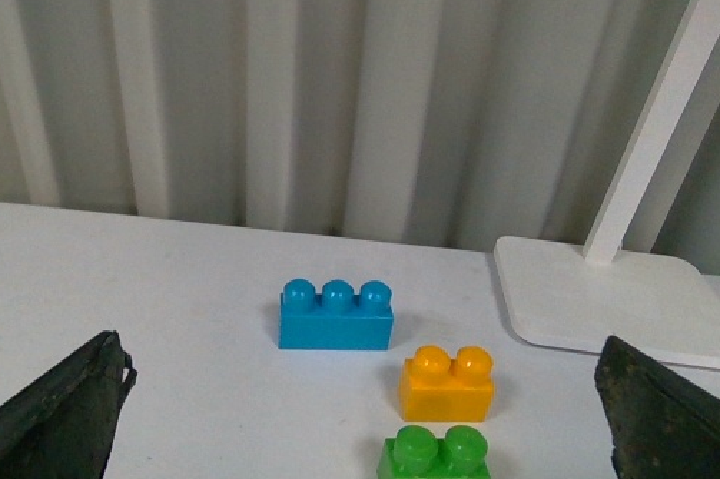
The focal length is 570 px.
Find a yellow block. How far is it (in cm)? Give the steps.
Location: (443, 389)
Opposite edges: (400, 383), (493, 383)
Apparent size = 493 - 400 = 93 px
Physical size ~ 6.9 cm
Distance = focal length * physical size / apparent size = 570 * 6.9 / 93 = 42.3 cm
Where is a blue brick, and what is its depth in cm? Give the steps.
Location: (335, 318)
Opposite edges: (281, 313), (393, 316)
Apparent size = sqrt((393 - 281)**2 + (316 - 313)**2) = 112 px
Physical size ~ 9.5 cm
Distance = focal length * physical size / apparent size = 570 * 9.5 / 112 = 48.3 cm
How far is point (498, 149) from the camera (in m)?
0.652
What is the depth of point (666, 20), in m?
0.574
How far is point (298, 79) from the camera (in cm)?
62.1
